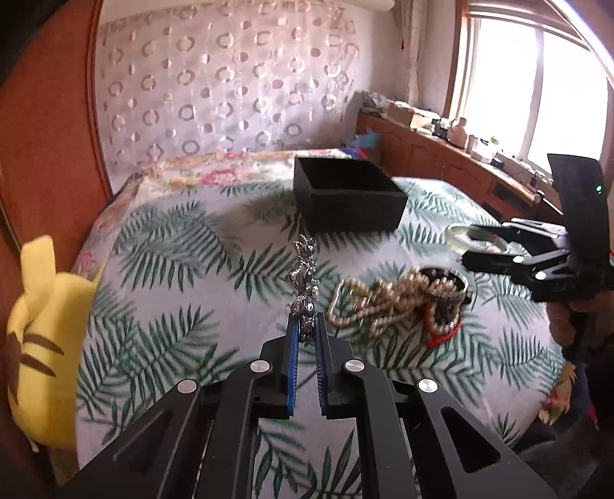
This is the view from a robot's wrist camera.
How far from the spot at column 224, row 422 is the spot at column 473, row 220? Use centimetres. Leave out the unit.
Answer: 48.3
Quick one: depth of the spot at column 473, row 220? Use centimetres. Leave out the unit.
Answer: 36.8
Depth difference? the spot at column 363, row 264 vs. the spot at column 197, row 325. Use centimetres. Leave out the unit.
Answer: 7.3
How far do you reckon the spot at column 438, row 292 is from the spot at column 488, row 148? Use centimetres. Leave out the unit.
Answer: 173.5
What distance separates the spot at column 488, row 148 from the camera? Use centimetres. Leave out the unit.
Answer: 116.0
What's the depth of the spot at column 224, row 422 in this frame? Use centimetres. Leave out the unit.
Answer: 5.1
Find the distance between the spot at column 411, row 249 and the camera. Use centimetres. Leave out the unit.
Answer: 27.9
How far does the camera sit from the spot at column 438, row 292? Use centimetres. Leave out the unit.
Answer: 18.7
